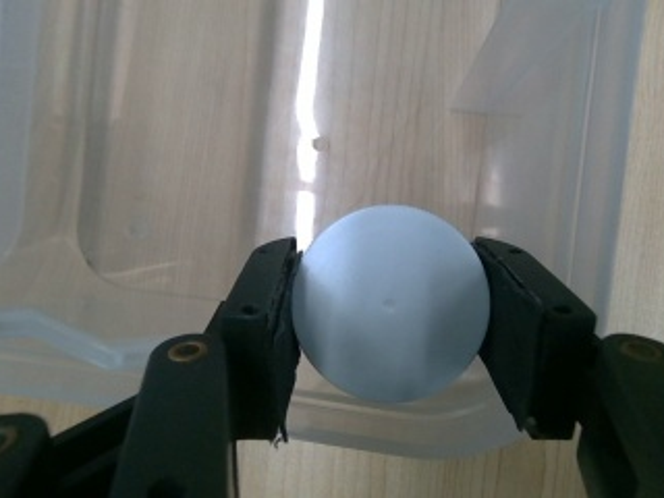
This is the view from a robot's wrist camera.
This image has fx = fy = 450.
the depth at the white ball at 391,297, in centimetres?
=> 8.8
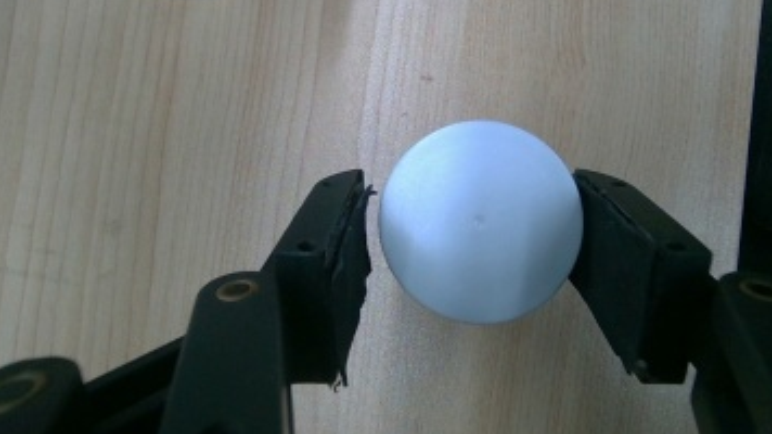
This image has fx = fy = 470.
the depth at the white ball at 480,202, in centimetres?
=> 8.8
